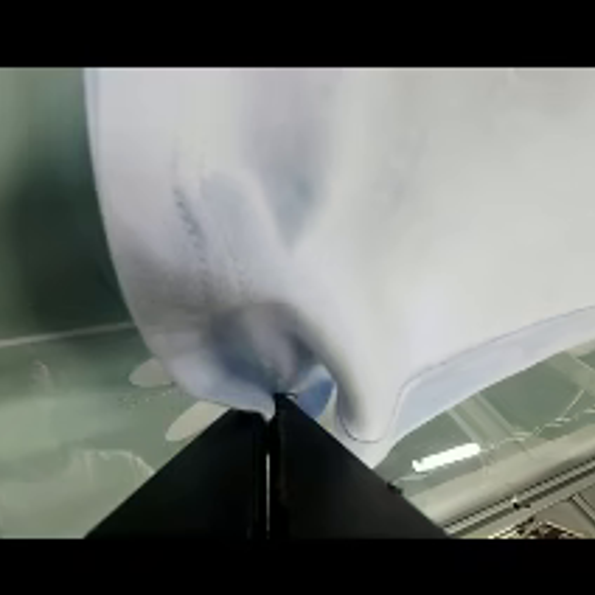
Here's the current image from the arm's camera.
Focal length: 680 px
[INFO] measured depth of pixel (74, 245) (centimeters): 12.2
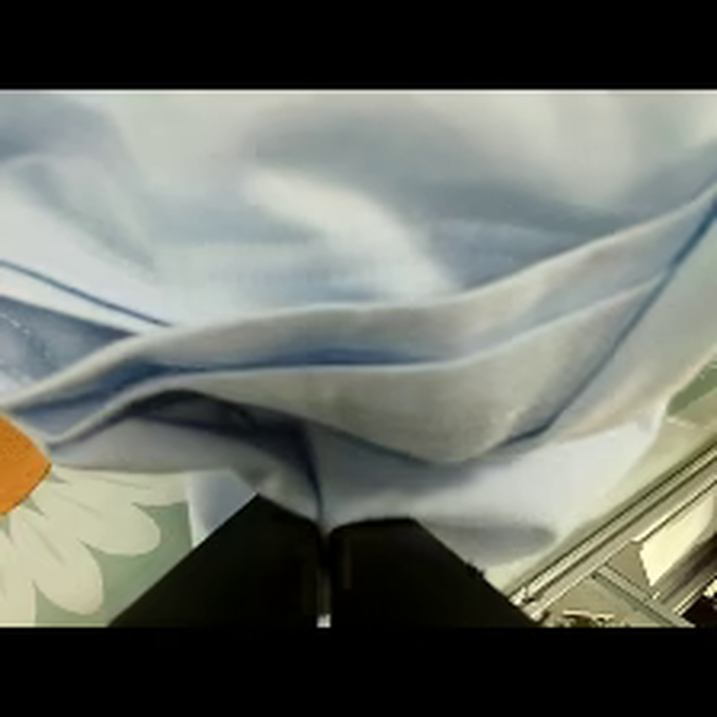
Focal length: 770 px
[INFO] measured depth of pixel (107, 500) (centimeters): 18.3
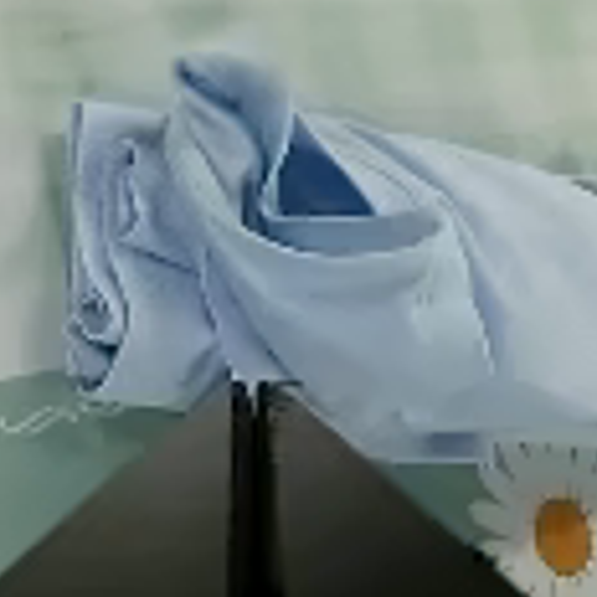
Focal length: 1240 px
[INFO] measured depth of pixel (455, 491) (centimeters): 58.1
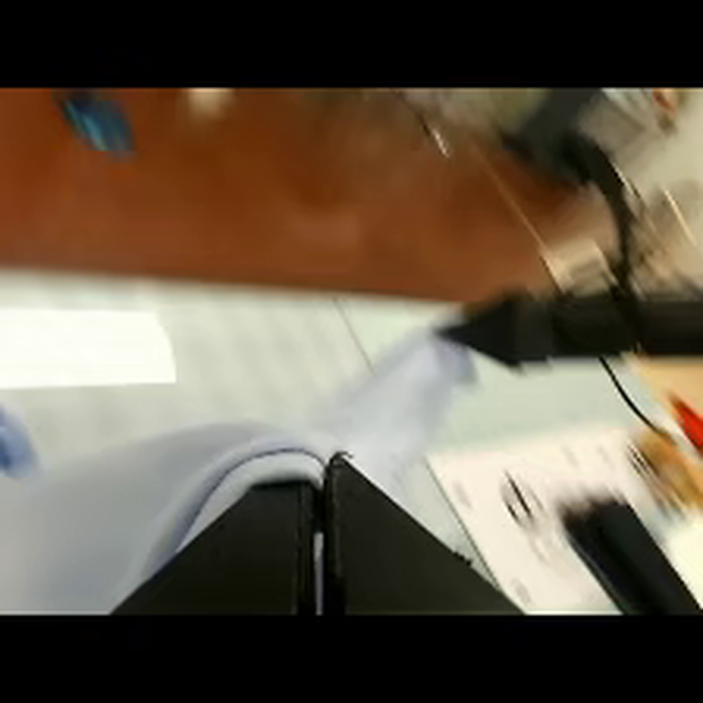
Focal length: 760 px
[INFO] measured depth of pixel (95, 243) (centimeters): 84.0
